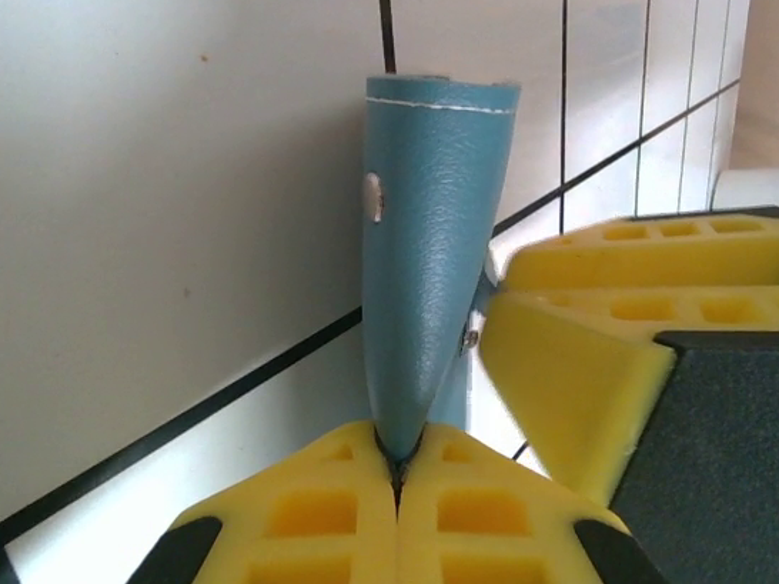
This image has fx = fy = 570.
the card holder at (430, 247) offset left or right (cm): right 0.4
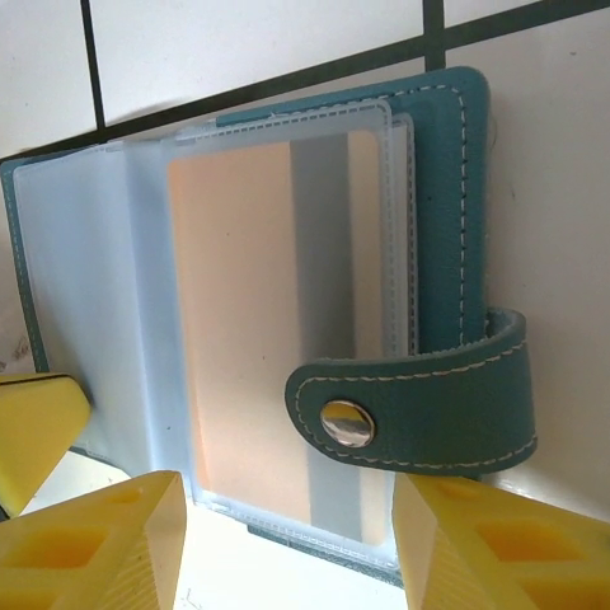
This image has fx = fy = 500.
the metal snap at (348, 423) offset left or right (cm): right 1.0
